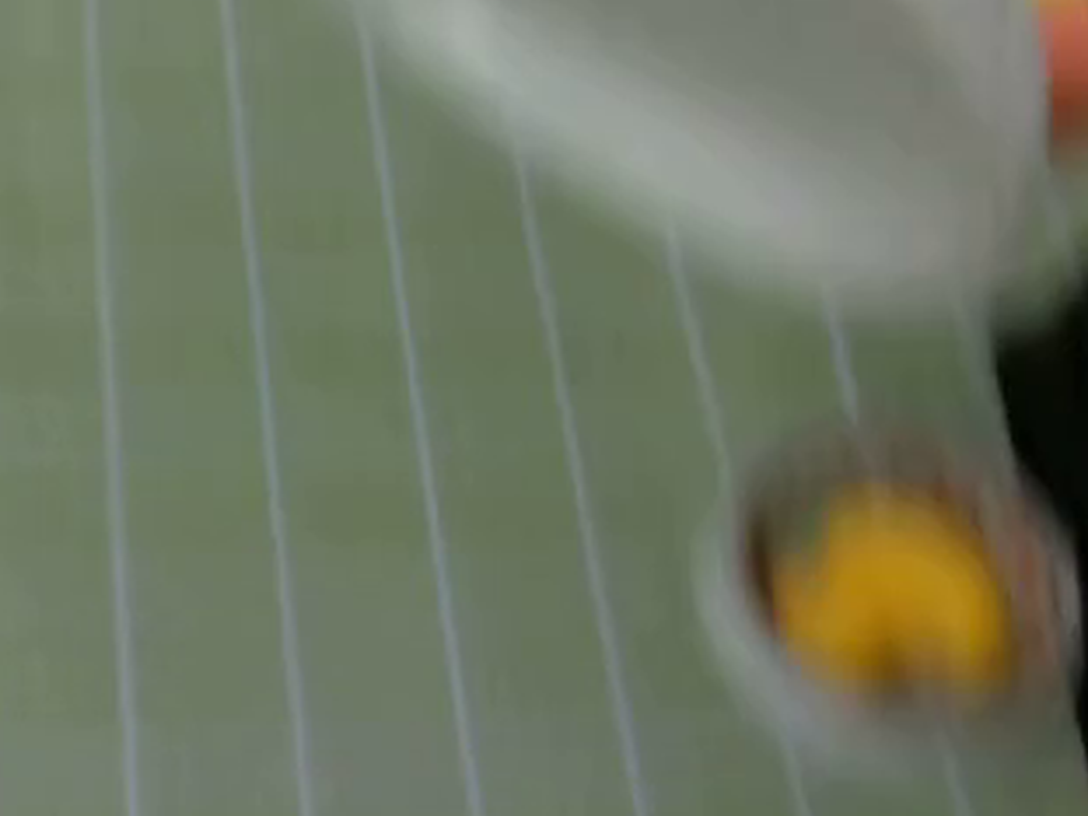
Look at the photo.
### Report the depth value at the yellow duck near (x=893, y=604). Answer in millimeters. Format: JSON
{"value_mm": 497}

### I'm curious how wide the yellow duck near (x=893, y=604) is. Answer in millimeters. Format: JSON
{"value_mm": 55}

